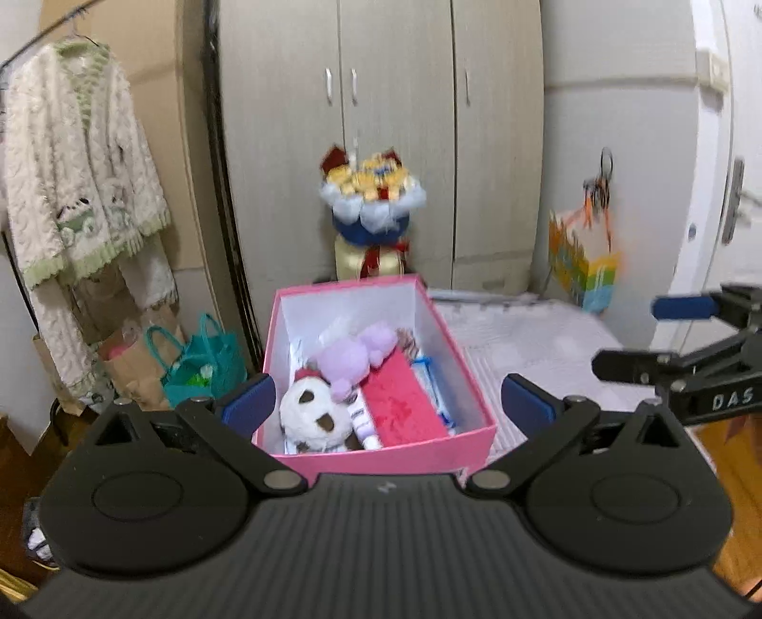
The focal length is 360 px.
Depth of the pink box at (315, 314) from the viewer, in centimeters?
Looks like 51.7 cm.

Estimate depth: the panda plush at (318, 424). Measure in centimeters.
Roughly 35.1 cm.

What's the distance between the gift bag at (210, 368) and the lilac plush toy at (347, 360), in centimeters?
78.7 cm

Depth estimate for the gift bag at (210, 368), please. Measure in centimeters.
About 99.3 cm from the camera.

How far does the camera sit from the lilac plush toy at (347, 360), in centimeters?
I'd estimate 40.4 cm.

